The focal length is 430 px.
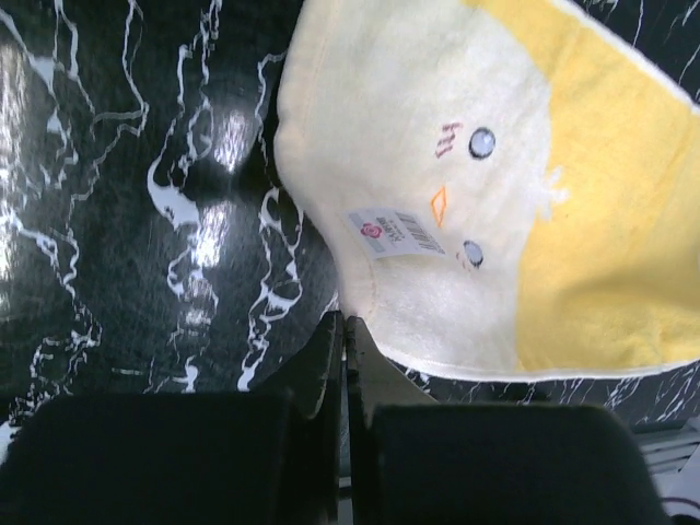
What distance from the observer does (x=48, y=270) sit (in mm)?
190

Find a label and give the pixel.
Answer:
(392,233)

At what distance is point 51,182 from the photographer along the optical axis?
0.177 meters

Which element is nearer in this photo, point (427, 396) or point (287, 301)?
point (427, 396)

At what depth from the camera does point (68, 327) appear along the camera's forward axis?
0.203m

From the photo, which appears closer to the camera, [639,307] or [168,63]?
[168,63]

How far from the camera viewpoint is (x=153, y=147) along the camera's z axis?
0.615ft

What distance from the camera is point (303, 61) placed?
199mm

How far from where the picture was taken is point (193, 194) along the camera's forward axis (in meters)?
0.203

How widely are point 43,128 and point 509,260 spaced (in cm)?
28.4

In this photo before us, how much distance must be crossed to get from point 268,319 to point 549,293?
0.233m

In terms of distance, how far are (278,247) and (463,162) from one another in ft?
0.406

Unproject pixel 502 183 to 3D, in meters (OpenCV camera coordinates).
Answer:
(0.099, -0.055, 0.280)

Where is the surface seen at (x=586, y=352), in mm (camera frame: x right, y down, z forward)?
(202, 74, 363)

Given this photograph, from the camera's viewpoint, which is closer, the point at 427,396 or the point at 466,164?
the point at 427,396

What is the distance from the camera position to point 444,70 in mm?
231

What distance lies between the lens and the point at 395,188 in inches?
9.77

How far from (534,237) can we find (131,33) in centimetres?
27.6
